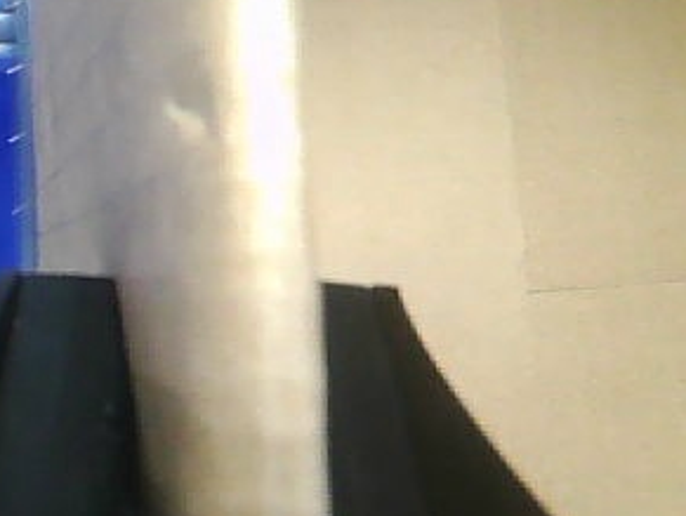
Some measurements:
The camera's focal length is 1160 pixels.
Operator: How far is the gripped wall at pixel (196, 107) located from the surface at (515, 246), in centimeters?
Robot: 26.0 cm
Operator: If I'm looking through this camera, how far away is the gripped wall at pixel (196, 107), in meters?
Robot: Approximately 0.093 m.
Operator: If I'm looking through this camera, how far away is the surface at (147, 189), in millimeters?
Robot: Looks like 103 mm.
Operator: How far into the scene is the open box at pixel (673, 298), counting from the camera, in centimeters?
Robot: Roughly 36.1 cm from the viewpoint.
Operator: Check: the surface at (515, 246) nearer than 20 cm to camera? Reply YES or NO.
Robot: NO
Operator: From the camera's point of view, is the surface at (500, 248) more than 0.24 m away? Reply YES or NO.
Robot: YES
